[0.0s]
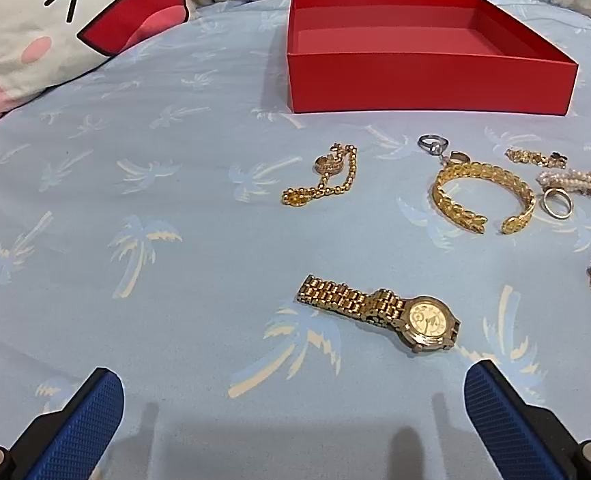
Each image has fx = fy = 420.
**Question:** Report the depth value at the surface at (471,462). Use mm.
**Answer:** 119

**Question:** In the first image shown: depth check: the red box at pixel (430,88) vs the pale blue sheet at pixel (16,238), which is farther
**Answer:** red box

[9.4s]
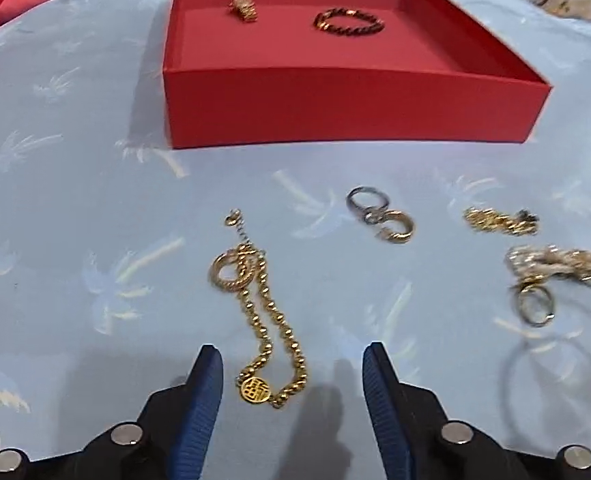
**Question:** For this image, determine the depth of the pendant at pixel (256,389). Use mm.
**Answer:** 137

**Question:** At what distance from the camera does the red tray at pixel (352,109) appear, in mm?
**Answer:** 221

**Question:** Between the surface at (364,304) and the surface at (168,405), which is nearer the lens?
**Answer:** surface at (168,405)

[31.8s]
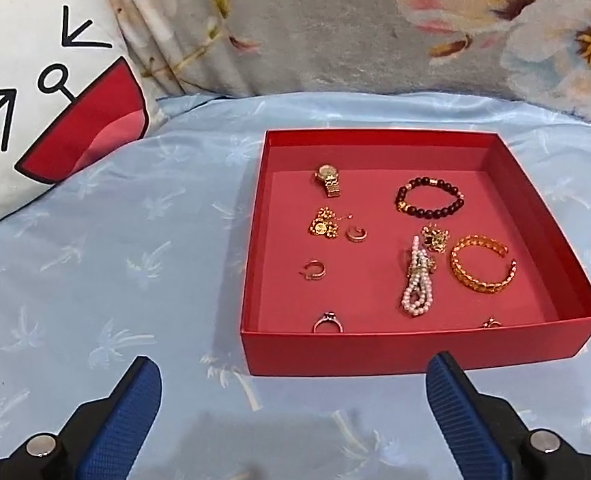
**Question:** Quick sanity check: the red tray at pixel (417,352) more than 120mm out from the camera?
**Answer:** Yes

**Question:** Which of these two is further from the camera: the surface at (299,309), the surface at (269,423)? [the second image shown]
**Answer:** surface at (299,309)

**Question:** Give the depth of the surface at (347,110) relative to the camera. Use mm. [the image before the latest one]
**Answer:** 220

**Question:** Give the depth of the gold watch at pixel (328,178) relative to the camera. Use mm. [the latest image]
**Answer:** 398

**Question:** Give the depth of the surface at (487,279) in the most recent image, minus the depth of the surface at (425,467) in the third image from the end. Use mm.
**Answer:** 193

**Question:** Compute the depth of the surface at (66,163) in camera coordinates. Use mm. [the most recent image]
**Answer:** 416

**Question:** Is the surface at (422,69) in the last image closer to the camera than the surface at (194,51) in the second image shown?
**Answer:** No

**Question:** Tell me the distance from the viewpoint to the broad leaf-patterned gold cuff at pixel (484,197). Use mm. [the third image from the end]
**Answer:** 222

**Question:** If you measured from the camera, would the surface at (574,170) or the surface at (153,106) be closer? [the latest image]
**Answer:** surface at (574,170)

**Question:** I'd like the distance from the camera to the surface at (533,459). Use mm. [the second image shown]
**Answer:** 69

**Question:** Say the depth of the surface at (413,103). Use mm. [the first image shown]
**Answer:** 303

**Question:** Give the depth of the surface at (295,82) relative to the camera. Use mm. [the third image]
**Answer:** 527

